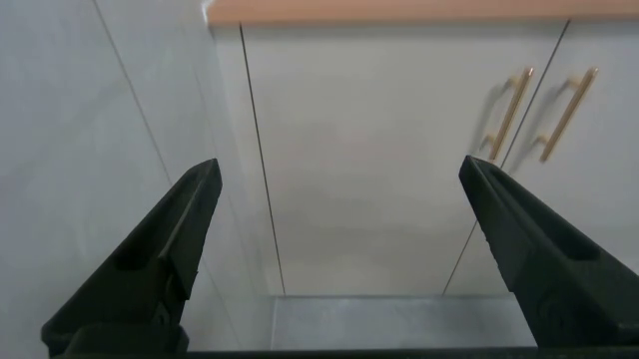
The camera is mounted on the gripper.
Range to the spot at (89,250) (cm)? Reply in plain English.
Along the camera's viewing axis, the spot at (89,250) is 21.0 cm out.
What's the distance between the spot at (528,143) and the spot at (120,221) (cm)? Reply in plain English.
The vector from the spot at (528,143) to the spot at (120,221) has a length of 55.2 cm.
Can you tell how far the spot at (363,192) is from the camera (cm)? Reply in plain English.
The spot at (363,192) is at a depth of 58.1 cm.
which one is more distant the spot at (95,167) or the spot at (528,143)
Reply in plain English.
Looking at the spot at (95,167) and the spot at (528,143), the one further back is the spot at (528,143).
Which is nearest the camera out of the spot at (120,221) and the spot at (300,198)? Reply in plain English.
Of the spot at (120,221) and the spot at (300,198), the shallower in depth is the spot at (120,221).
What's the depth to the spot at (425,48) (cm)? Reply in plain English.
From the lens, the spot at (425,48) is about 40.5 cm away.
Distance, the spot at (89,250) to the spot at (425,48) (cm)? Reply in plain English.
The spot at (89,250) and the spot at (425,48) are 40.8 cm apart.
